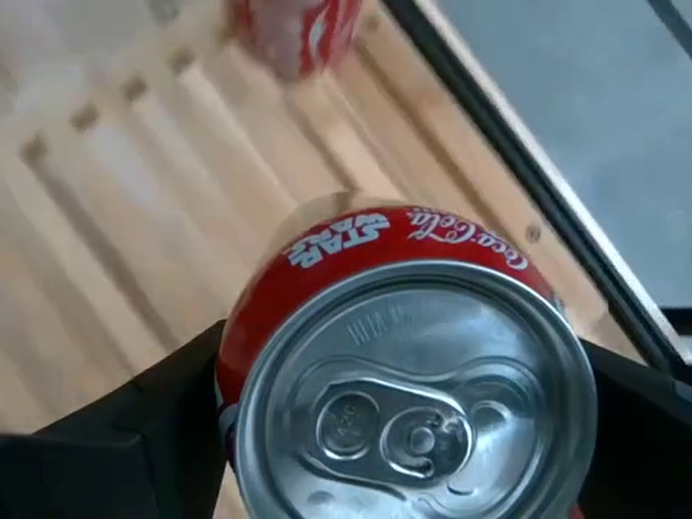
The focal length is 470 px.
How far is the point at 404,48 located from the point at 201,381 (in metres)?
0.223

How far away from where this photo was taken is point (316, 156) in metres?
0.235

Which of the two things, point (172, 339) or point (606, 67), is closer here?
point (172, 339)

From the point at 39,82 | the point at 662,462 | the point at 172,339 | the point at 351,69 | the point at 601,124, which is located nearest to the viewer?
the point at 662,462

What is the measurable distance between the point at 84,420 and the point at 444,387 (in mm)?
50

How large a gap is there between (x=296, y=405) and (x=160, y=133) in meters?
0.199

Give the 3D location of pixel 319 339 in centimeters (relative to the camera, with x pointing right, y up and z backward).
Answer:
(-0.4, -1.2, -6.8)

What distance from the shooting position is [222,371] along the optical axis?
0.078 m

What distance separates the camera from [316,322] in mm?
67

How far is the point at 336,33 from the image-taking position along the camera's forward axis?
19.9 centimetres

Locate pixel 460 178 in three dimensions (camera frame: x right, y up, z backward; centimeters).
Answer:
(6.0, 4.3, -24.3)

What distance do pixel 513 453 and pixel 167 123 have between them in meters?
0.217

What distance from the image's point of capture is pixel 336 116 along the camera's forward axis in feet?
0.784

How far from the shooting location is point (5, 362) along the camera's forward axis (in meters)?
0.207

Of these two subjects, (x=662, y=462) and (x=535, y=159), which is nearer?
(x=662, y=462)

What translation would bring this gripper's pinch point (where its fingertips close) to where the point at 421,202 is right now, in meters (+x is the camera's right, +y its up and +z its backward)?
(0.027, 0.047, -0.130)

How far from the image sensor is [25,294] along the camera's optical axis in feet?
0.698

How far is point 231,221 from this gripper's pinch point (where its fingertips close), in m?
0.140

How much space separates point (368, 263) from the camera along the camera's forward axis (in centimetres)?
6.8

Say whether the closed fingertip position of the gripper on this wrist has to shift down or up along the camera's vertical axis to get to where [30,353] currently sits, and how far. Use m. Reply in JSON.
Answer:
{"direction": "down", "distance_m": 0.024}

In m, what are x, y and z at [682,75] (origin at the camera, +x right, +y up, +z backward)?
(1.075, 0.587, -1.460)

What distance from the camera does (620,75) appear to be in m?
1.432

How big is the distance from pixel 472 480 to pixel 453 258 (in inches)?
1.35

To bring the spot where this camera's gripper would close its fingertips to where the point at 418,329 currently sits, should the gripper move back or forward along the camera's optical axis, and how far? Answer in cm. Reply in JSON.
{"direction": "back", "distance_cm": 4.0}

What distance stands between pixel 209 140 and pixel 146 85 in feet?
0.136

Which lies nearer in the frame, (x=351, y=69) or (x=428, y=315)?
(x=428, y=315)

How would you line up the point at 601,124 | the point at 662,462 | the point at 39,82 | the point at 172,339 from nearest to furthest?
1. the point at 662,462
2. the point at 172,339
3. the point at 39,82
4. the point at 601,124
